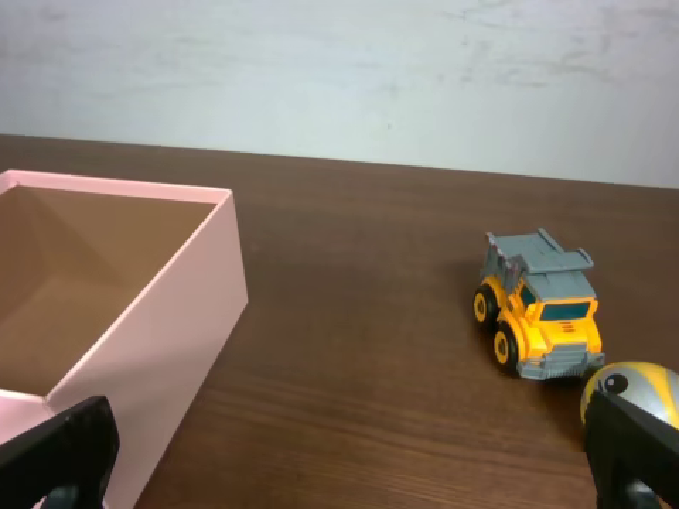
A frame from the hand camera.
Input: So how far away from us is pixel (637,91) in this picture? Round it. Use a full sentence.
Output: Pixel (637,91) appears at a camera distance of 51 cm.
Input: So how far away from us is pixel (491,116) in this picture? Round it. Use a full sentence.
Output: Pixel (491,116) appears at a camera distance of 56 cm.
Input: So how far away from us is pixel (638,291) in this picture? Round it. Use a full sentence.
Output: Pixel (638,291) appears at a camera distance of 39 cm.
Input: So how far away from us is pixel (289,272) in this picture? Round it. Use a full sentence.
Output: Pixel (289,272) appears at a camera distance of 42 cm.
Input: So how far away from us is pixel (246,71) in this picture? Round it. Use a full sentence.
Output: Pixel (246,71) appears at a camera distance of 59 cm.
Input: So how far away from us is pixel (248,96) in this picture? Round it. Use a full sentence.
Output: Pixel (248,96) appears at a camera distance of 61 cm.
